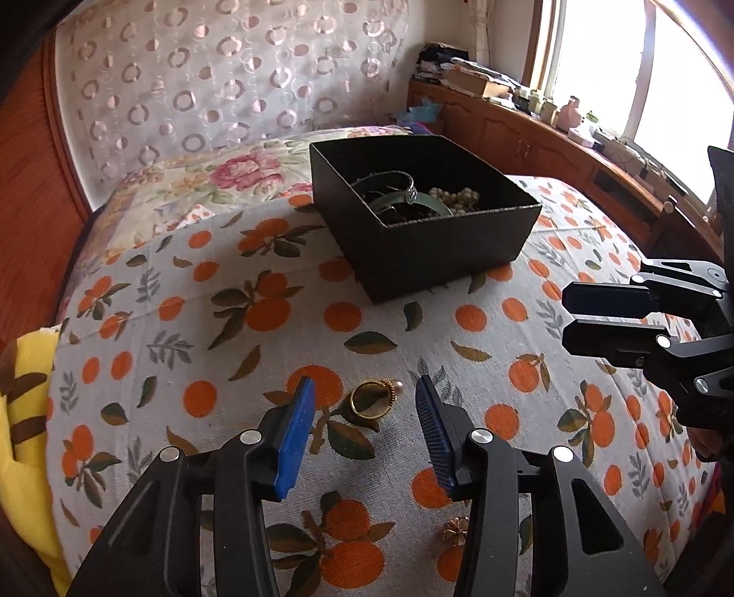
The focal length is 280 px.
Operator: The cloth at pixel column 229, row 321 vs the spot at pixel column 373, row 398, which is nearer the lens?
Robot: the spot at pixel column 373, row 398
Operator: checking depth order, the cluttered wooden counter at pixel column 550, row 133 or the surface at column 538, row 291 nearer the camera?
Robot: the surface at column 538, row 291
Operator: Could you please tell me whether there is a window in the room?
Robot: Yes, there is a bright window on the right.
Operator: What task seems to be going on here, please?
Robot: Picking up jewelry, perhaps to put it away
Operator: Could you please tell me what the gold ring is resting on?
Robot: The gold ring is on a patterned tablecloth.
